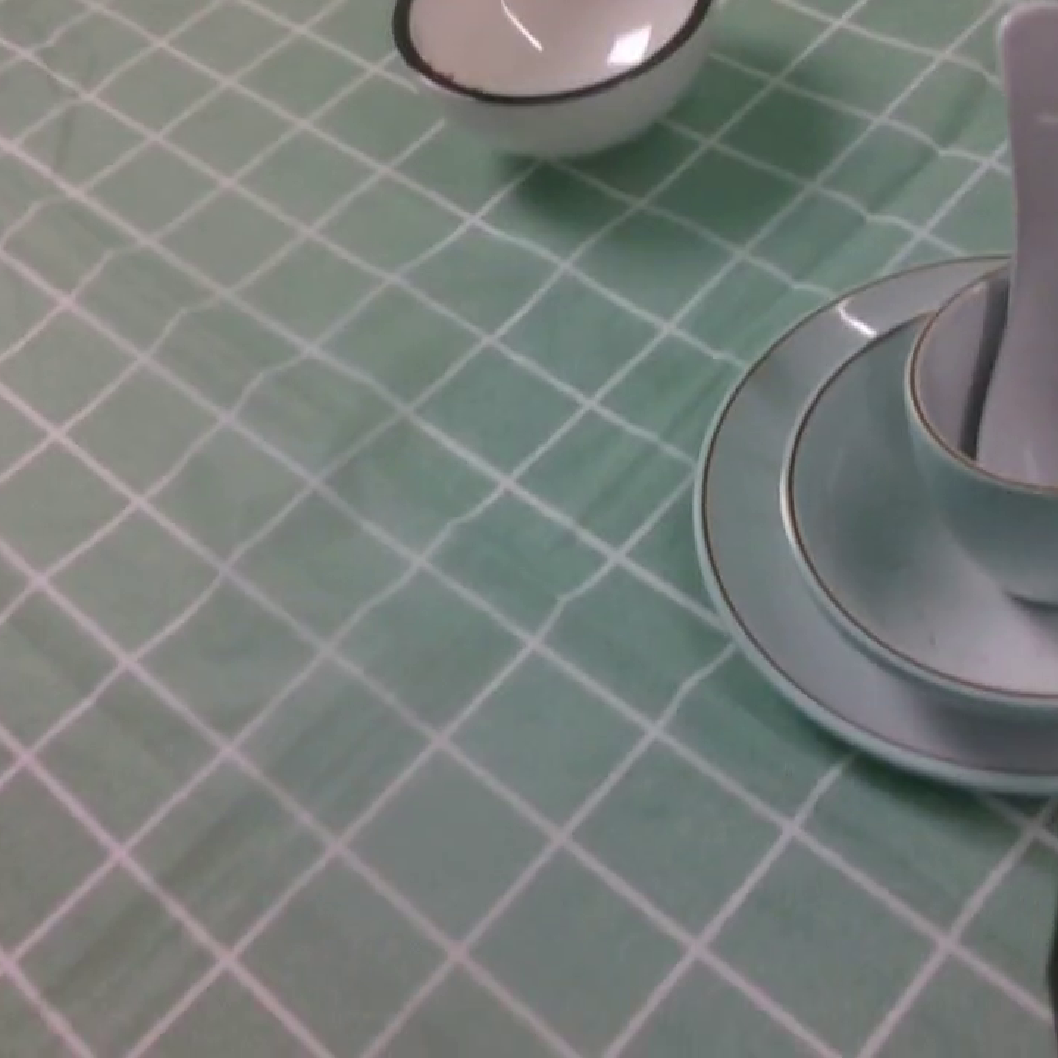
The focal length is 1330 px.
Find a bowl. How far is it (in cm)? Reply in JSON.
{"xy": [550, 56], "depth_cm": 50.3}
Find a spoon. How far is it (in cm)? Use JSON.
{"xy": [1052, 435], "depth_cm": 33.3}
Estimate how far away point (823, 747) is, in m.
0.363
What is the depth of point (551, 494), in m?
0.421
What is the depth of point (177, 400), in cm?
46.1
